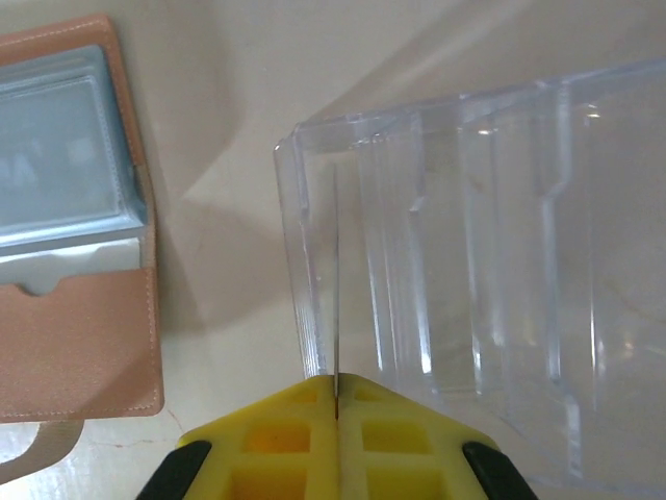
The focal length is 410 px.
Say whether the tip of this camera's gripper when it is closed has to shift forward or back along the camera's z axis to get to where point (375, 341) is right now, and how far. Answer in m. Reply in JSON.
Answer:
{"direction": "forward", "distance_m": 0.071}

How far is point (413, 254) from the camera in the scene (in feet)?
0.516

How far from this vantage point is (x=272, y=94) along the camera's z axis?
155mm

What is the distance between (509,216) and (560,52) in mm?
58

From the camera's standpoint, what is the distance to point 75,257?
16.8 cm

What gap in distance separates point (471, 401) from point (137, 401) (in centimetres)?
13.2

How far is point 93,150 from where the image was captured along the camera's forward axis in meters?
0.154

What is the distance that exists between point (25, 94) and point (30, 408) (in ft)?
0.413

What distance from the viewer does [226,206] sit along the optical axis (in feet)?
0.541

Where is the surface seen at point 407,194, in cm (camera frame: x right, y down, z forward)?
(2.9, -2.1, 15.4)

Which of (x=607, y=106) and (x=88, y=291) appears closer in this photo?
(x=607, y=106)

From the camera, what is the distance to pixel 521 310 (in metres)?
0.155

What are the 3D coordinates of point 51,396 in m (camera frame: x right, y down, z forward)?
(-0.114, 0.060, 0.166)

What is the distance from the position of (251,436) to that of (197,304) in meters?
0.114

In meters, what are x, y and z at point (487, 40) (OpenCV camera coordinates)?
(0.055, -0.073, 0.142)

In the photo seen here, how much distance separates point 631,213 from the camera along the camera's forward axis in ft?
0.473

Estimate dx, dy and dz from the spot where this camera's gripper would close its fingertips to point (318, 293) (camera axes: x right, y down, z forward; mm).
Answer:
(-6, -16, 71)

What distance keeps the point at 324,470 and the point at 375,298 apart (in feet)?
0.354

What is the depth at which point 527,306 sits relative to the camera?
0.507ft

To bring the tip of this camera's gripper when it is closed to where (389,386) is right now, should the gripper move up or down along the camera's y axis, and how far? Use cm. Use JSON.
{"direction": "down", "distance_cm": 2.2}

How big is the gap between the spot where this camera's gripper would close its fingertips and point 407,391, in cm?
8.2

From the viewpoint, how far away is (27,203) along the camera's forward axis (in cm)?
16.1

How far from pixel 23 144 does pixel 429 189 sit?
0.517ft

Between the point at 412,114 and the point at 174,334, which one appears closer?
the point at 412,114
